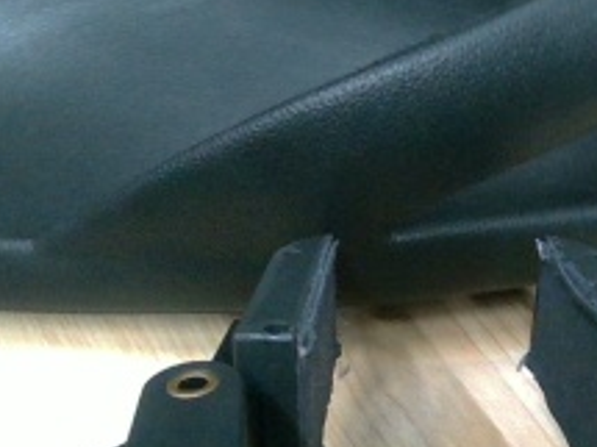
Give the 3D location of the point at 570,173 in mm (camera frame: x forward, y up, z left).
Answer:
(121, 11, -57)

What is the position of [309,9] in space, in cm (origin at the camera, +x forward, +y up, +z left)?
(19.2, 6.6, -0.4)

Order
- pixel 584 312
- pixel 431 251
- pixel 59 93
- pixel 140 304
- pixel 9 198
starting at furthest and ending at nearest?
pixel 59 93, pixel 9 198, pixel 140 304, pixel 431 251, pixel 584 312

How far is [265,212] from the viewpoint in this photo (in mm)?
96

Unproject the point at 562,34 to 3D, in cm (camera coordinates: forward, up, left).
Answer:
(8.2, 2.6, -3.7)

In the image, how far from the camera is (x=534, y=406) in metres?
0.118

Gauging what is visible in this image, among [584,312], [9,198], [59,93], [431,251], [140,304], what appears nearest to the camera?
[584,312]

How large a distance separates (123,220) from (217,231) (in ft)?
0.049

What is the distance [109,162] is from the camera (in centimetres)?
15.9

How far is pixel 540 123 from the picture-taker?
0.087 meters

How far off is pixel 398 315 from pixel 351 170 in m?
0.051

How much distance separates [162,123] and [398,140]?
0.319ft

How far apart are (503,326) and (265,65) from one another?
0.101 metres

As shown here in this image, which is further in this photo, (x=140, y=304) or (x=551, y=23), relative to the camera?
(x=140, y=304)

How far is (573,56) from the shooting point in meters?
0.082

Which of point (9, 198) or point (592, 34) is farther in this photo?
point (9, 198)

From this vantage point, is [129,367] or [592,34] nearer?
[592,34]

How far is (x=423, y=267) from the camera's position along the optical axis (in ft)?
0.338

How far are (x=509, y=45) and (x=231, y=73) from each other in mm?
109

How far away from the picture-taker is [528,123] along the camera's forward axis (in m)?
0.086

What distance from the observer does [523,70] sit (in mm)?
83

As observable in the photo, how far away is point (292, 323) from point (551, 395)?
0.142 feet

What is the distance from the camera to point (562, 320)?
82 millimetres
